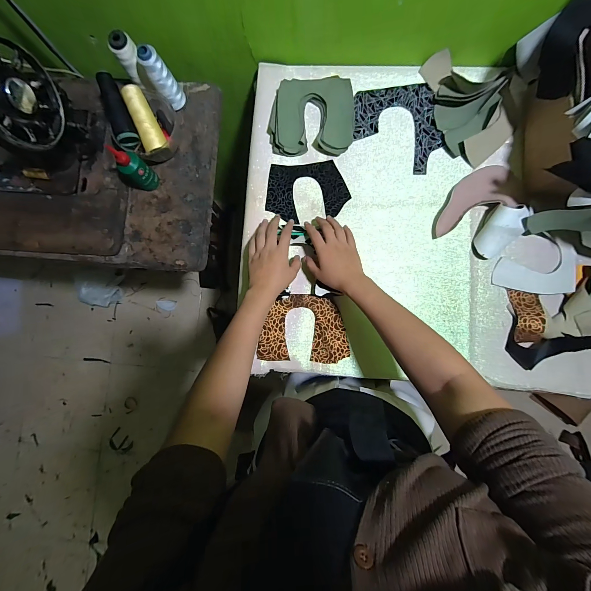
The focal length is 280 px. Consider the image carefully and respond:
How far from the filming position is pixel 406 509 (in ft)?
0.665

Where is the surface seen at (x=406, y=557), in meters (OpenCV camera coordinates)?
(0.069, 0.163, 0.174)

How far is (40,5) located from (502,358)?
1.010 metres

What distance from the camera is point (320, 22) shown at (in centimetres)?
48.2

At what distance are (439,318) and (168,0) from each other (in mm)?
727

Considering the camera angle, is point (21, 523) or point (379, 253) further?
point (21, 523)

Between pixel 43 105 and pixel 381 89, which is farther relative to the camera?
pixel 381 89

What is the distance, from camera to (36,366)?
1307mm

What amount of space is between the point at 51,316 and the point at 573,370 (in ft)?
5.904

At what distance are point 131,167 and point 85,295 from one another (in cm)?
88.3

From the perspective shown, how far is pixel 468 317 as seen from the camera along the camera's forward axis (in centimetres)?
51.3

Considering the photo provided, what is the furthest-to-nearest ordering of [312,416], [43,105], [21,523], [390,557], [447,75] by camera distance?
[21,523] > [447,75] > [43,105] > [312,416] > [390,557]

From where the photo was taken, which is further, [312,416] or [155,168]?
[155,168]

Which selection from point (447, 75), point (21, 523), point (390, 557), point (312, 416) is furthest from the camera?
point (21, 523)

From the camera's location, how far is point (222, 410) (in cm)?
33.3

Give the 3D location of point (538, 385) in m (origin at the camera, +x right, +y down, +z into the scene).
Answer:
(0.424, 0.158, 0.487)

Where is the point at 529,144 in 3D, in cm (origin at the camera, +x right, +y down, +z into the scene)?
(41.2, -26.6, 49.2)

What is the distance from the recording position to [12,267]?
4.177 ft

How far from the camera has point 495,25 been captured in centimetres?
45.4

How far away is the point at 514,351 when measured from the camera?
19.47 inches

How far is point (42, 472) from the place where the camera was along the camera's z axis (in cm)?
124.8

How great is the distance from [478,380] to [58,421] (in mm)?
1666

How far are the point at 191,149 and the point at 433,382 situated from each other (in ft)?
1.958
